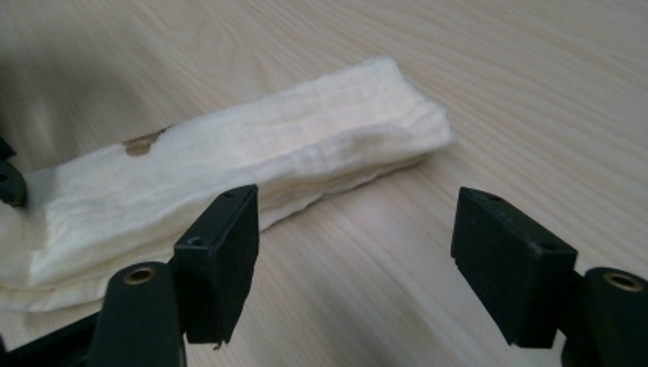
the spot at (153, 263) depth (metres): 0.068
sensor-to-spot at (474, 83) distance (metres): 0.195
the spot at (54, 251) depth (metres): 0.127
the spot at (174, 141) distance to camera (metres): 0.151
